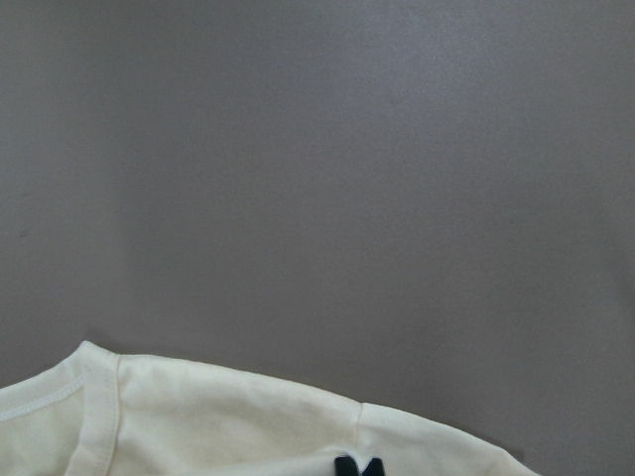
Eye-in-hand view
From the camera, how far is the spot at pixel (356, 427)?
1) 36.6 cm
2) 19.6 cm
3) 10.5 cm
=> 2
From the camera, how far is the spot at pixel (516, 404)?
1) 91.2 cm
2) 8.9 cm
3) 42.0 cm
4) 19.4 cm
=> 4
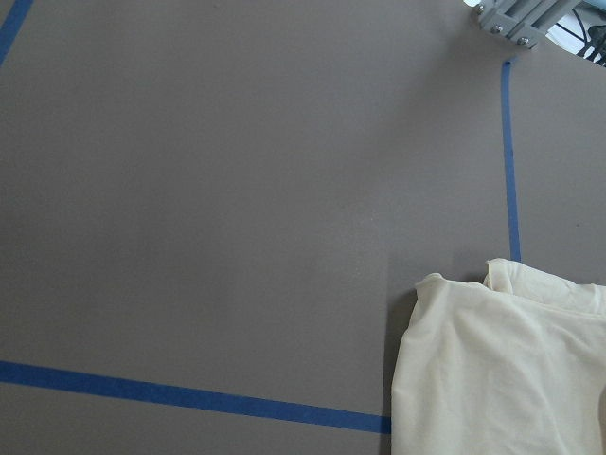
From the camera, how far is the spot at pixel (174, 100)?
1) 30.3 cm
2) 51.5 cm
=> 1
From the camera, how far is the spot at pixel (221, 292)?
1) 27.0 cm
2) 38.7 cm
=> 1
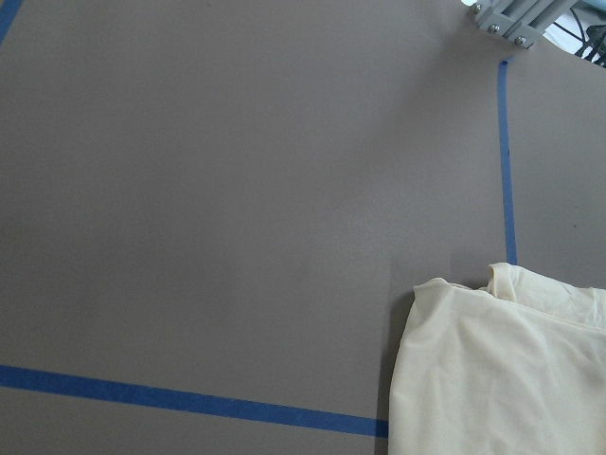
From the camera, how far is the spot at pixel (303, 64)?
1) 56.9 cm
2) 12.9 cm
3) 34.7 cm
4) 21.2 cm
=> 3
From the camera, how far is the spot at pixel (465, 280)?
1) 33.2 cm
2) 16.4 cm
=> 1
